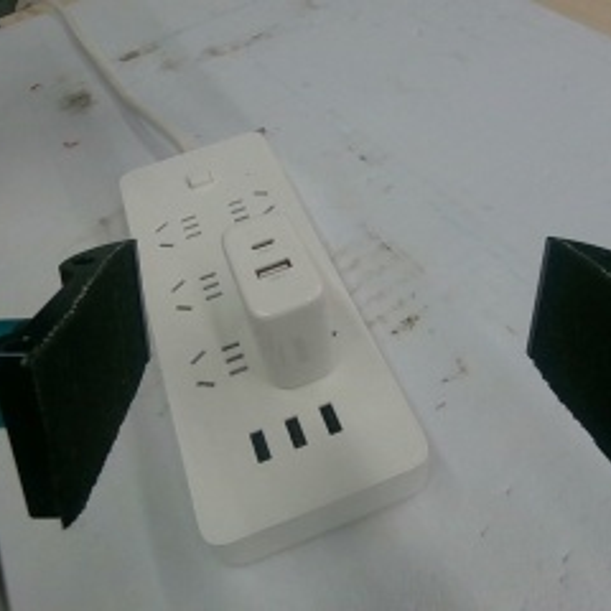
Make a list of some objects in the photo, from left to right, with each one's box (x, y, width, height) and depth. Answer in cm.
- white power strip: [122, 132, 306, 431], 20.8 cm
- white USB charger: [224, 214, 110, 176], 18.5 cm

